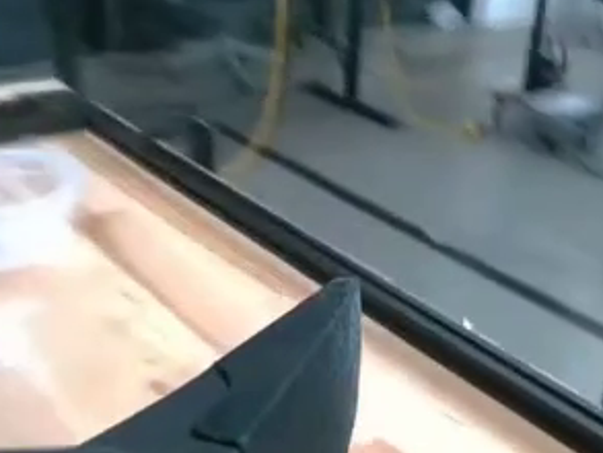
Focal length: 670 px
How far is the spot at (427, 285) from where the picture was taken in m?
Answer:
The depth of the spot at (427, 285) is 2.07 m.
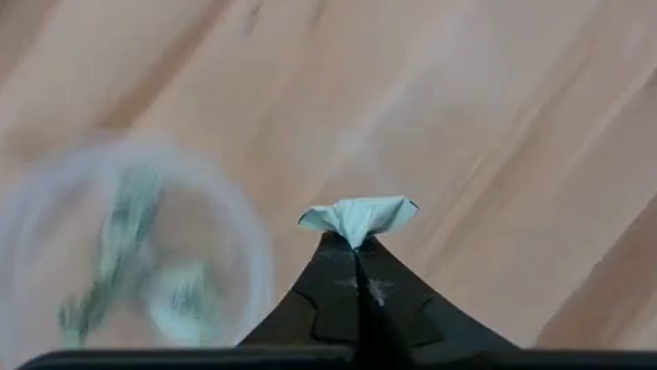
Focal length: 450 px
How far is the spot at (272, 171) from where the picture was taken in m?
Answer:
The depth of the spot at (272, 171) is 0.22 m.
